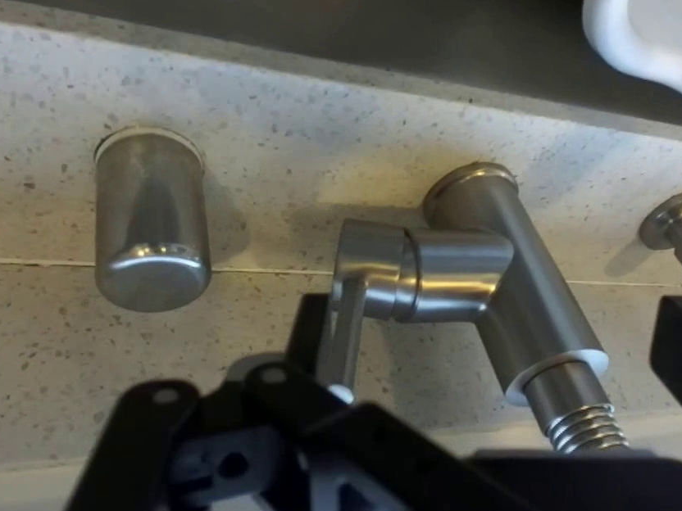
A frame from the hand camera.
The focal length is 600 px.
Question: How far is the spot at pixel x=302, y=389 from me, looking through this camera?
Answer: approximately 110 millimeters

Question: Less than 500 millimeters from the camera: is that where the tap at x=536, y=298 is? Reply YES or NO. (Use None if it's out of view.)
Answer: YES

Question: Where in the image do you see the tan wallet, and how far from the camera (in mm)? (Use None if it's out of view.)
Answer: None

